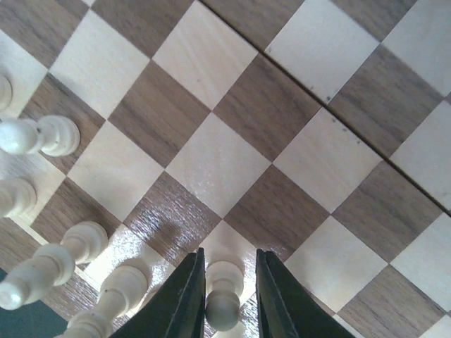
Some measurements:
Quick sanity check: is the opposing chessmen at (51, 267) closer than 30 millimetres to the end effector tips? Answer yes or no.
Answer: no
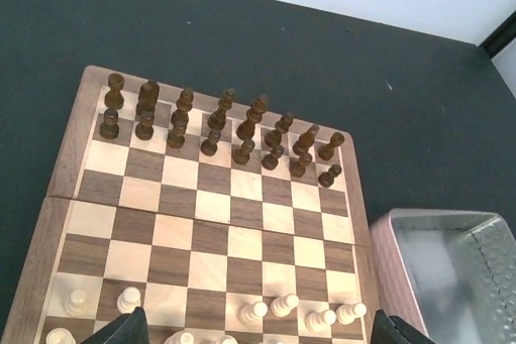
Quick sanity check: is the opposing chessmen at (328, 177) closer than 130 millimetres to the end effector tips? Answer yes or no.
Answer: no
